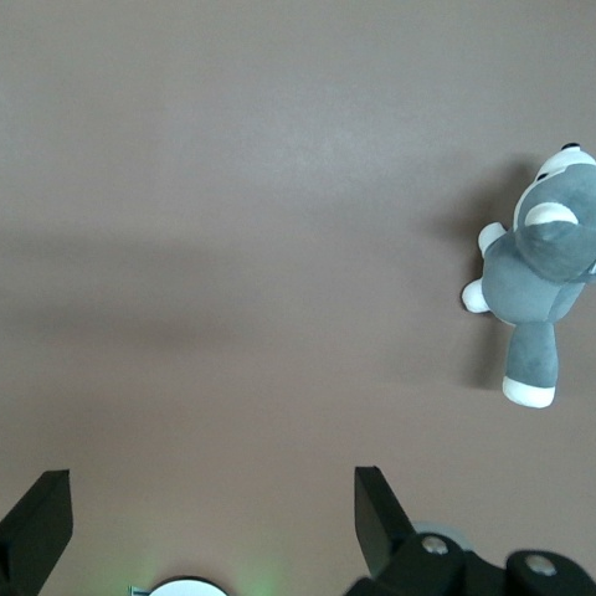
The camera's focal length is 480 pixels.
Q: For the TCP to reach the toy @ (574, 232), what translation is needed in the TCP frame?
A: 31.6cm right, 8.9cm up and 28.2cm forward
